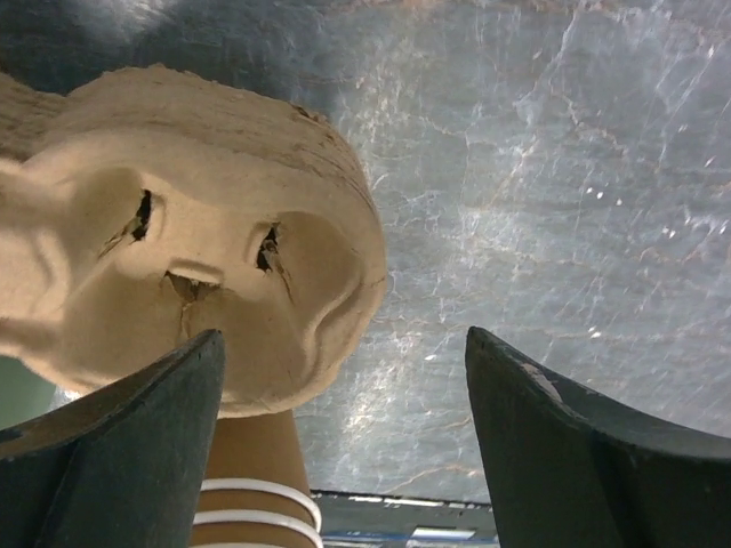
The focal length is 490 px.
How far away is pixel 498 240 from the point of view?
0.256 meters

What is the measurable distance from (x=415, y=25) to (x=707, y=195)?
0.187 metres

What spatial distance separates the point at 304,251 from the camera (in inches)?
6.41

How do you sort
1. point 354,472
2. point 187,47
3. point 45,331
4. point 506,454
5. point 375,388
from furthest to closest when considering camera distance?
point 354,472, point 375,388, point 187,47, point 45,331, point 506,454

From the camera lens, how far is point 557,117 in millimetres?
218

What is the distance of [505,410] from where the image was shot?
11.0 cm

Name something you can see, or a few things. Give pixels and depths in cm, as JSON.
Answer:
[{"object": "pulp carrier", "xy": [143, 252], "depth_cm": 16.8}]

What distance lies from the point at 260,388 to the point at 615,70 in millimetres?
193

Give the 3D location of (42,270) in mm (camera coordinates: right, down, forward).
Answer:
(-90, -1, 134)

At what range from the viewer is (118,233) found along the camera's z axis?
0.155 metres

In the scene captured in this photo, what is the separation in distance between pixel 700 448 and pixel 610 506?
0.046 feet

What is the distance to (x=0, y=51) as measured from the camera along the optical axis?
164 mm

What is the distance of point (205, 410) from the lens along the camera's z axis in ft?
0.407

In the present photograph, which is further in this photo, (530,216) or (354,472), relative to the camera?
(354,472)

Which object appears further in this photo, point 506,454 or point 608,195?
point 608,195

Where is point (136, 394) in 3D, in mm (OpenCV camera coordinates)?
(-43, 23, 91)

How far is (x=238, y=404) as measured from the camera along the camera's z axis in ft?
0.573

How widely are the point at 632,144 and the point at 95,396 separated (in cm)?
24.2
